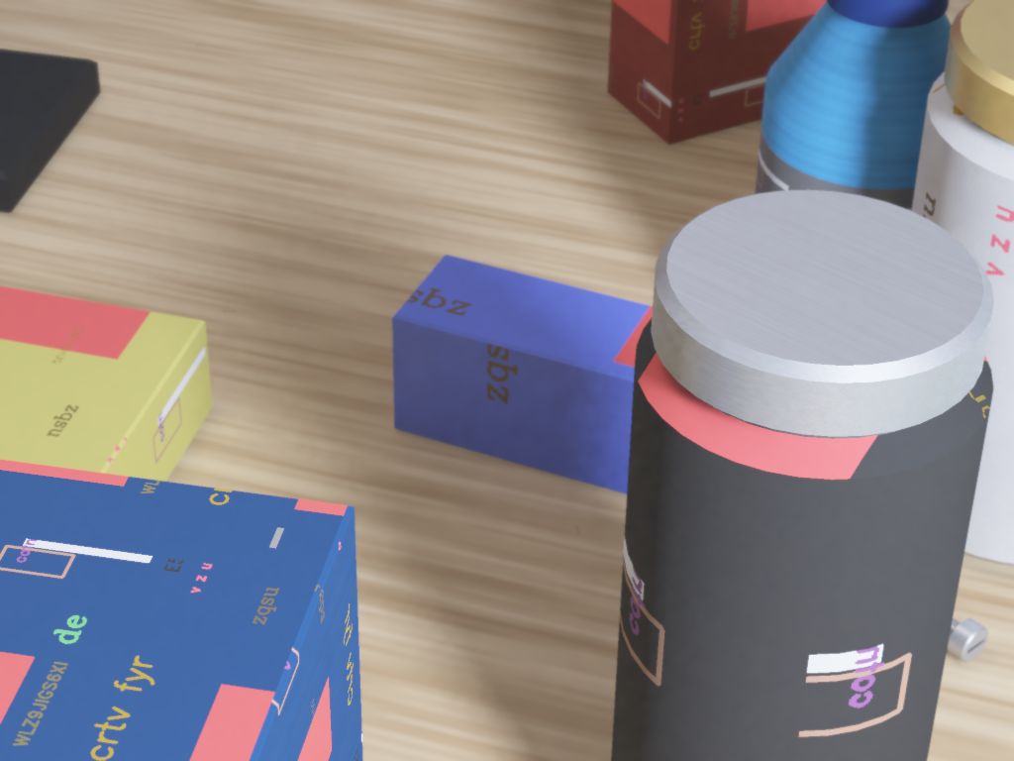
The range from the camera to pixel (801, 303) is 15 inches.
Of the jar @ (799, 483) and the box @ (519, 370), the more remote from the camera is the box.
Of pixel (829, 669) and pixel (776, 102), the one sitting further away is pixel (776, 102).
